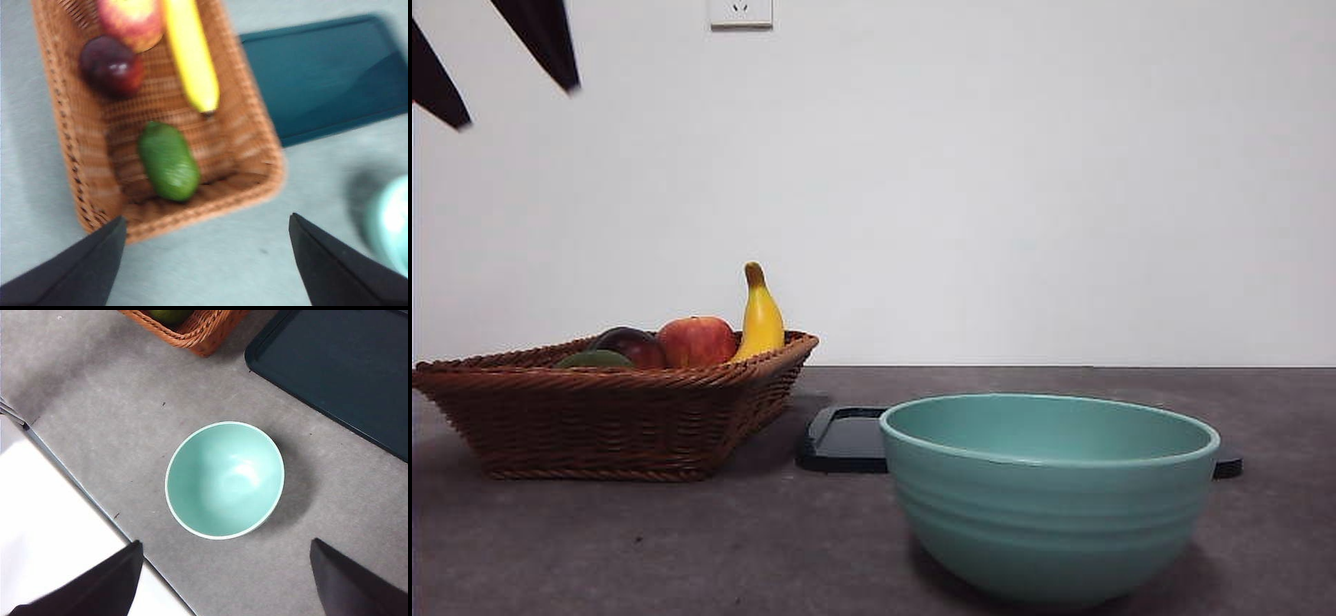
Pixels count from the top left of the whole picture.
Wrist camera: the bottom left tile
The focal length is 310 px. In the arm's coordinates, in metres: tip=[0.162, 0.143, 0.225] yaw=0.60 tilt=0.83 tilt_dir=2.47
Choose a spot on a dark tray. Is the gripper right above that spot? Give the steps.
Dark tray: at (358, 373)
Where the gripper would land: (288, 587)
Offset right in the picture: about 0.096 m
Offset up in the picture: about 0.229 m
Picture right, in the arm's axes = (cos(yaw), sin(yaw)) = (cos(0.60), sin(0.60)) = (0.825, 0.565)
Picture up, in the arm's axes = (-sin(yaw), cos(yaw)) = (-0.565, 0.825)
Move = offset right * picture right + offset up * picture up = 0.096 * (0.825, 0.565) + 0.229 * (-0.565, 0.825) = (-0.050, 0.243) m
New position = tip + move = (0.162, 0.143) + (-0.050, 0.243) = (0.112, 0.386) m
Distance to move = sqrt((-0.050)^2 + 0.243^2) = 0.248 m
Lined up (within 0.02 m)? 0.248 >= 0.02, so no
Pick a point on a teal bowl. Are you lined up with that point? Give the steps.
Teal bowl: at (225, 480)
Where the gripper would land: (288, 587)
Offset right in the picture: about -0.061 m
Offset up in the picture: about 0.112 m
Picture right, in the arm's axes = (cos(yaw), sin(yaw)) = (cos(0.60), sin(0.60)) = (0.825, 0.565)
Picture up, in the arm's axes = (-sin(yaw), cos(yaw)) = (-0.565, 0.825)
Move = offset right * picture right + offset up * picture up = -0.061 * (0.825, 0.565) + 0.112 * (-0.565, 0.825) = (-0.114, 0.058) m
New position = tip + move = (0.162, 0.143) + (-0.114, 0.058) = (0.048, 0.201) m
Distance to move = sqrt((-0.114)^2 + 0.058^2) = 0.128 m
Lined up (within 0.02 m)? 0.128 >= 0.02, so no
